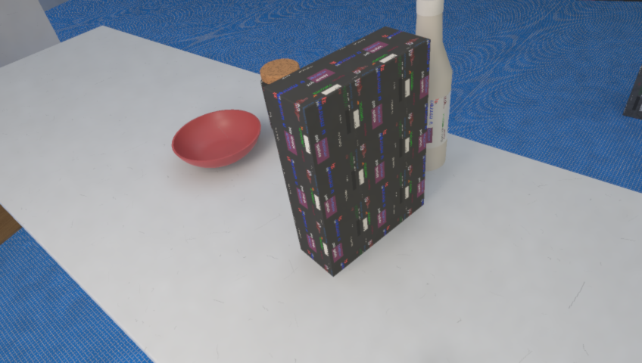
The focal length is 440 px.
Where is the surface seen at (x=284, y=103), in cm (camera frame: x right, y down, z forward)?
(-3.2, -6.7, 37.7)

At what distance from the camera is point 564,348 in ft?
1.336

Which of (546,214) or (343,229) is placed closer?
(343,229)

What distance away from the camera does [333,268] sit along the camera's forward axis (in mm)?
492

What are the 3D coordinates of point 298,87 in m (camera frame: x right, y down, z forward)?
(-0.019, -0.082, 0.382)

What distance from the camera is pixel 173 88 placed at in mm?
910

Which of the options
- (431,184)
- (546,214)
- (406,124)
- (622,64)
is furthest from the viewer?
(622,64)

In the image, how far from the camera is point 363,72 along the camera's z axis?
0.388 metres

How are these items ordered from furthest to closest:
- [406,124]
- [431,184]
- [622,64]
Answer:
[622,64] > [431,184] > [406,124]

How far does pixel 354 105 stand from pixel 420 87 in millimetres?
94

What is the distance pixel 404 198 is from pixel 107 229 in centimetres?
40.8

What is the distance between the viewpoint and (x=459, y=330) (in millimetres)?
433

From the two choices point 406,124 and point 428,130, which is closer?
point 406,124

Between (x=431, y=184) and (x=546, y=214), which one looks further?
(x=431, y=184)

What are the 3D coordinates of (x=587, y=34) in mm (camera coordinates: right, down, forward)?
(1326, -734, 2186)

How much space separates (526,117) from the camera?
1726mm

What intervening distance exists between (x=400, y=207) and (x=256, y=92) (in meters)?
0.442

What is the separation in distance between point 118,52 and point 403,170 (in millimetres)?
907

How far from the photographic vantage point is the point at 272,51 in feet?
8.211

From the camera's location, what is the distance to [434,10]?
1.594 ft

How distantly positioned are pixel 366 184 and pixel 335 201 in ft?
0.144

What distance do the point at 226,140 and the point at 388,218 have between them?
1.104ft

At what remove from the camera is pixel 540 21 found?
2362mm
